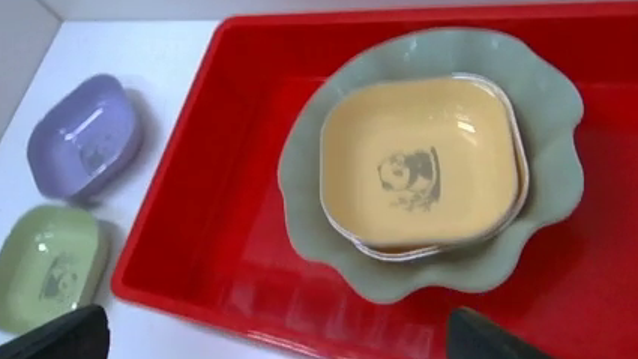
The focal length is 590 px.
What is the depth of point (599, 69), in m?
0.45
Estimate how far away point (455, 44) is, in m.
0.46
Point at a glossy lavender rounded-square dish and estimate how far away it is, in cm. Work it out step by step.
Pixel: (84, 141)
Edges: (36, 182), (131, 104)
Apparent span = √((131 − 36)² + (182 − 104)²) = 123 px
Actual span ≈ 14.3 cm
Distance = focal length × actual span ÷ apparent span = 590 × 14.3 ÷ 123 = 68.6 cm
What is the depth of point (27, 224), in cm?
65.4
